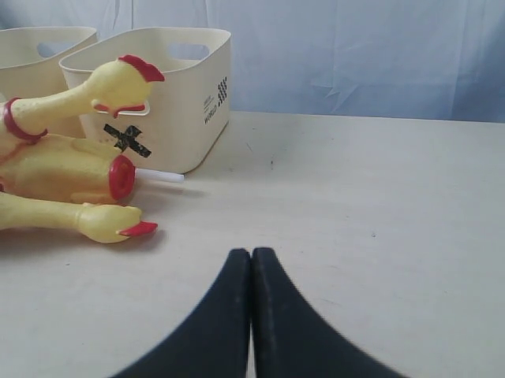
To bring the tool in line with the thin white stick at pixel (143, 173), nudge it left.
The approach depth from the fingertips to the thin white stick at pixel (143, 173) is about 0.37 m.
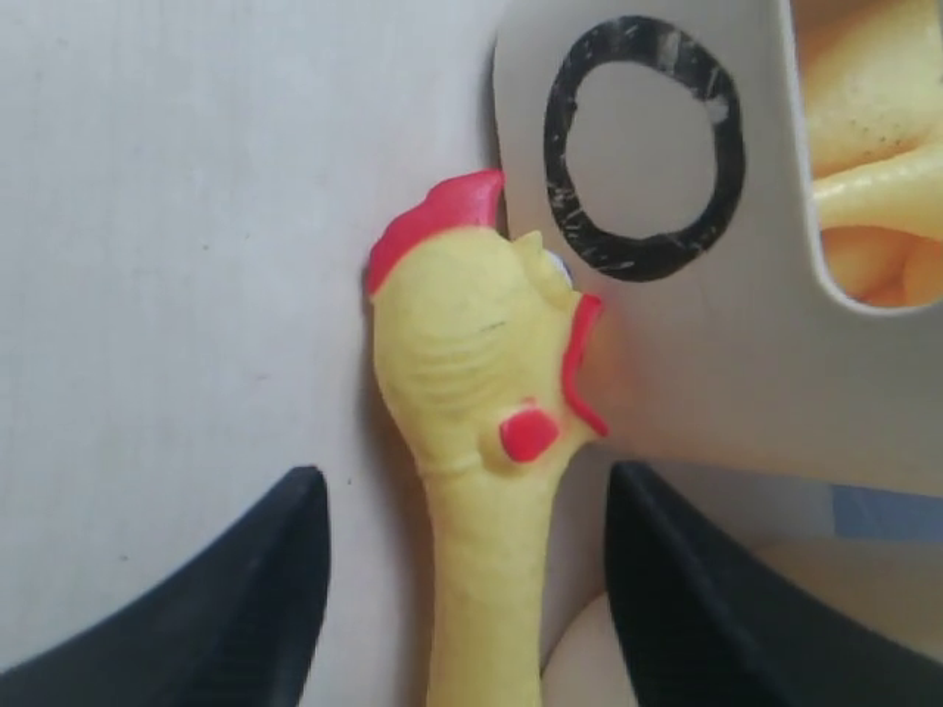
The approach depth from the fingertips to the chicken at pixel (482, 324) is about 0.05 m.
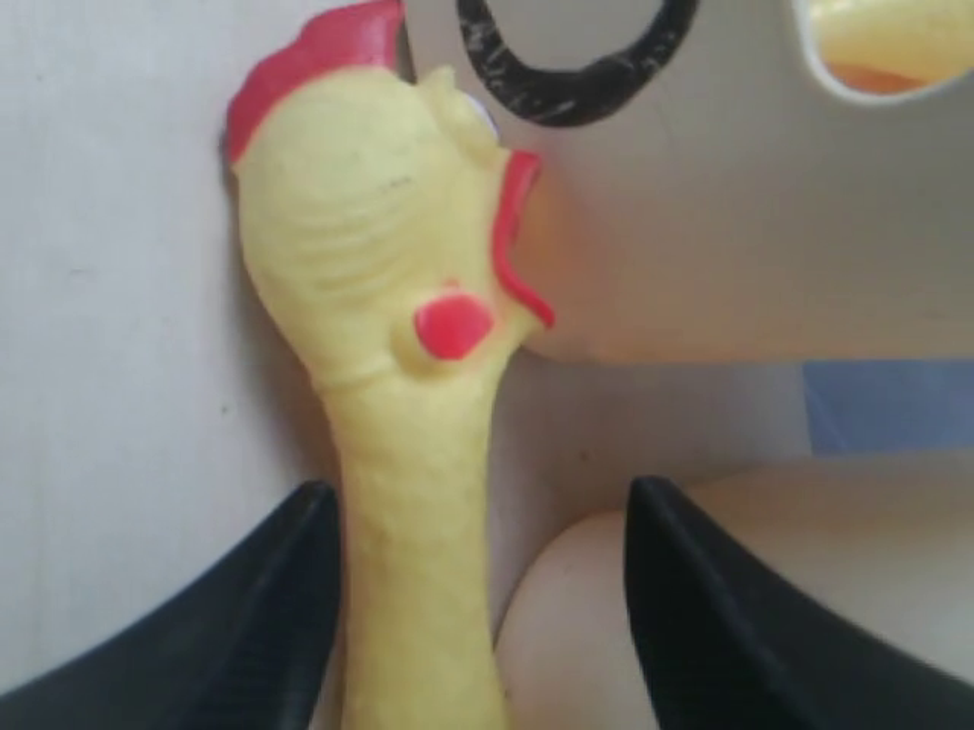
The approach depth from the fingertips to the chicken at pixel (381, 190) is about 0.03 m.
